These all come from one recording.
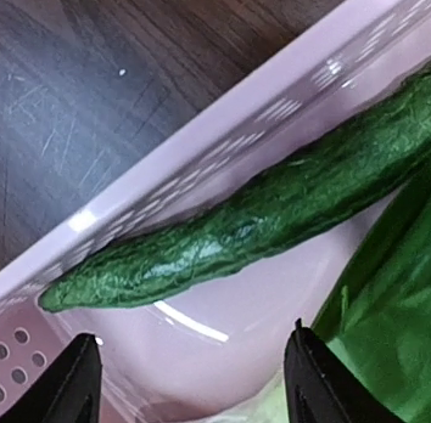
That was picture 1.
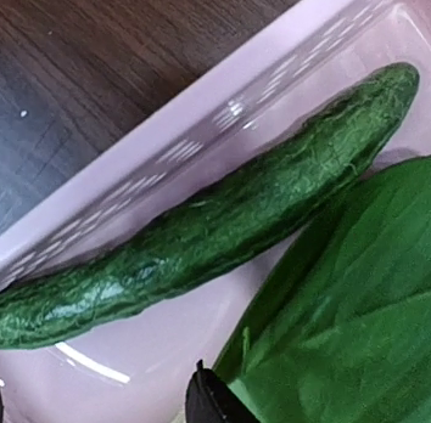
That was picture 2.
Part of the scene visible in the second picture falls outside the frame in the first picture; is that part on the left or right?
right

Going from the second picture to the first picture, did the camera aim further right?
no

